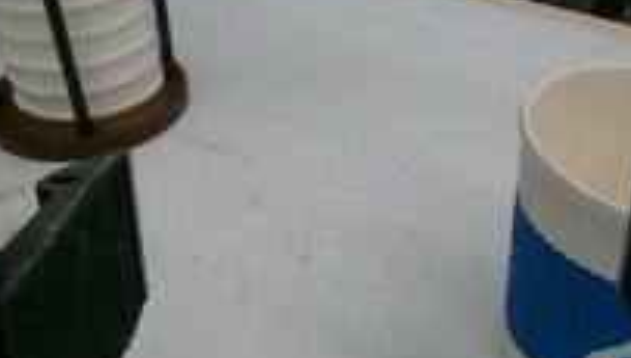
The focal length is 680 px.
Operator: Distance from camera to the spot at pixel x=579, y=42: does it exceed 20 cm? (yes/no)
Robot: yes
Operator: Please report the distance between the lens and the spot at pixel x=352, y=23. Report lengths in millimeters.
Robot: 456
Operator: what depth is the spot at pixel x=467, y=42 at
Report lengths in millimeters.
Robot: 430
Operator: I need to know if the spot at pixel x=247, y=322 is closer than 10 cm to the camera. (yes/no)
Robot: no
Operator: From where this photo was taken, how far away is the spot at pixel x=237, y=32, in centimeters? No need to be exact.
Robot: 45
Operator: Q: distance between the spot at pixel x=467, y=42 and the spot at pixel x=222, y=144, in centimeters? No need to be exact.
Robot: 18
